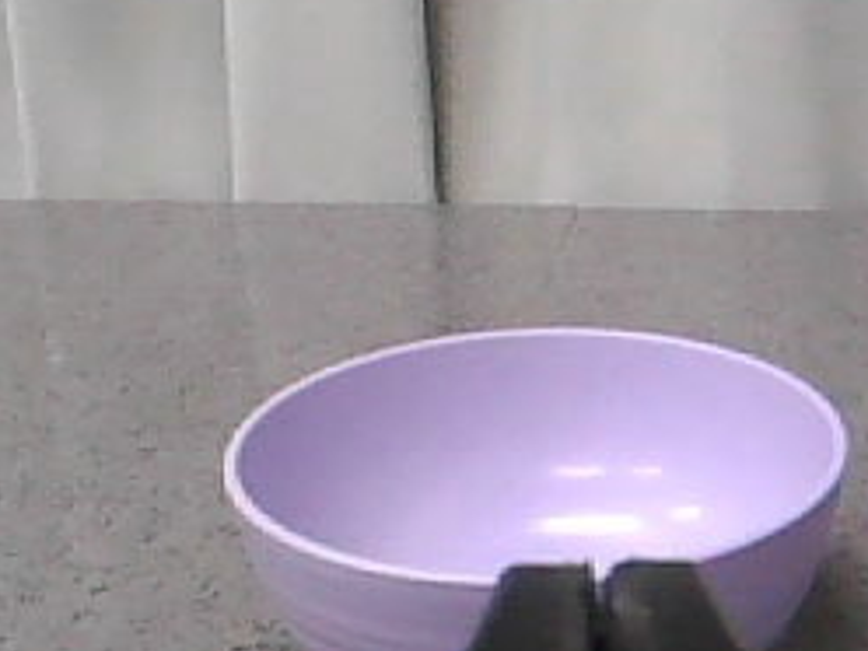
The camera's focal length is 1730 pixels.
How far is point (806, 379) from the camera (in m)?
0.557
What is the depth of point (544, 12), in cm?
75.6
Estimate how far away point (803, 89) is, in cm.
74.6
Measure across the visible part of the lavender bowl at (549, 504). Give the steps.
Actual size ≈ 12.4 cm
Opposite edges: (256, 564), (846, 444)
Apparent size = √((846 − 256)² + (564 − 444)²) = 602 px
